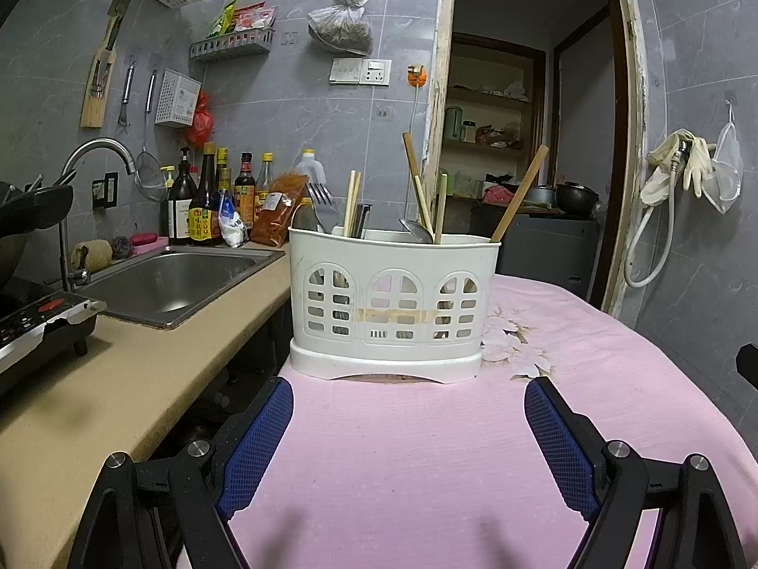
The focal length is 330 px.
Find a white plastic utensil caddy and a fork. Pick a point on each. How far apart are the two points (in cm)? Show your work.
White plastic utensil caddy: at (393, 301), depth: about 26.0 cm
Fork: at (322, 200), depth: about 81.0 cm
Difference across the image: about 32.4 cm
Depth difference = 81.0 - 26.0 = 55.0 cm
Straight-line distance = sqrt(difference across the image^2 + depth difference^2) = sqrt(32.4^2 + 55.0^2) = 63.8 cm
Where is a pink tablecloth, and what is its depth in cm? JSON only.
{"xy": [414, 465], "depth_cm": 18.5}
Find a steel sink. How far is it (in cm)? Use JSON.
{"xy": [171, 280], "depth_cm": 64.2}
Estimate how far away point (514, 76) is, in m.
1.874
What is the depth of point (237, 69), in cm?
74.1
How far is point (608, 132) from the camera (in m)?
1.176
